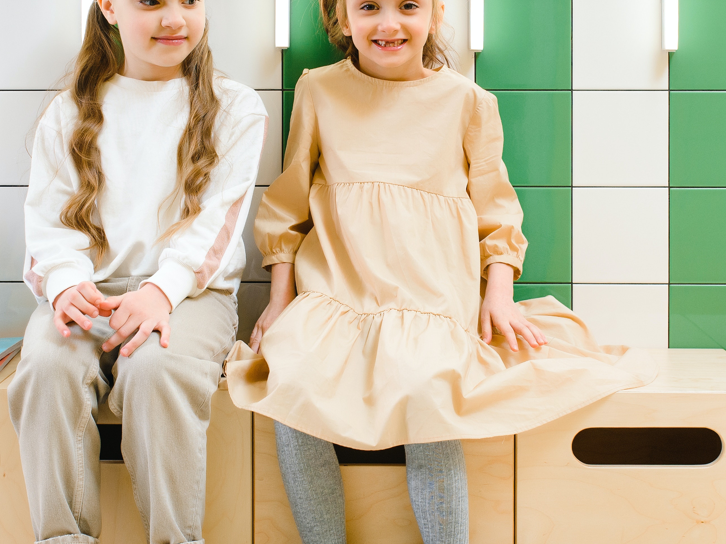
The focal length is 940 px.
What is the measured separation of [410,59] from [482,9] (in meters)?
0.28

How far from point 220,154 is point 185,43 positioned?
215 millimetres

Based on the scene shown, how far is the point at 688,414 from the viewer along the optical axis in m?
1.58

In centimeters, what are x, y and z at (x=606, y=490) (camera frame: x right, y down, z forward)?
(40, 36, 158)

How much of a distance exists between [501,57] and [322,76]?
0.39 m

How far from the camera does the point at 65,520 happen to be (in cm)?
147

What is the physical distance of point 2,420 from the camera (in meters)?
1.60

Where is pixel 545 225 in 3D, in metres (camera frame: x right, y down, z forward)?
(0.38, -0.10, 1.95)

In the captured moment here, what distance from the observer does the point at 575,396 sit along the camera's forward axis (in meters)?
1.53

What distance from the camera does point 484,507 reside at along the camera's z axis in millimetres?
1592

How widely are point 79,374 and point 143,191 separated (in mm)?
361

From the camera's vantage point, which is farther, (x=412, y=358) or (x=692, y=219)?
(x=692, y=219)

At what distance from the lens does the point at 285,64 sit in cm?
193

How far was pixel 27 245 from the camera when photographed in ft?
5.37

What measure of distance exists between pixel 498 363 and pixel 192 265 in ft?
1.77

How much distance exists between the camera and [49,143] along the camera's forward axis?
1.70 metres

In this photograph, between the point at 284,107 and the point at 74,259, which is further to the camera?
the point at 284,107

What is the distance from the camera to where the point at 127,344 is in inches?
58.2

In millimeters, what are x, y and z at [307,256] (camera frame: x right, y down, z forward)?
(-102, -31, 1729)

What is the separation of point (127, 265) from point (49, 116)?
1.05 ft
